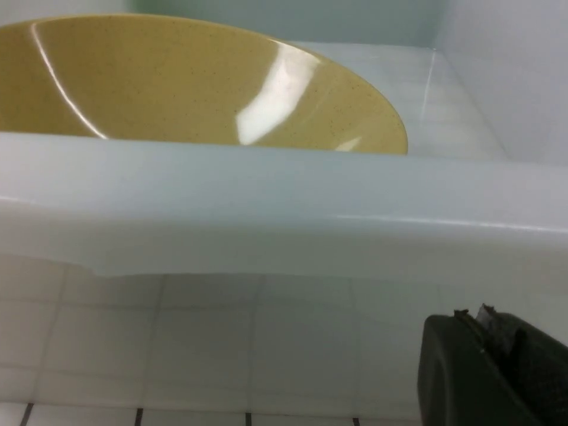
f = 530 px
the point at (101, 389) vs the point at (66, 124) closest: The point at (101, 389).
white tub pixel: (266, 201)
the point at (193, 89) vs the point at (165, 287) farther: The point at (193, 89).
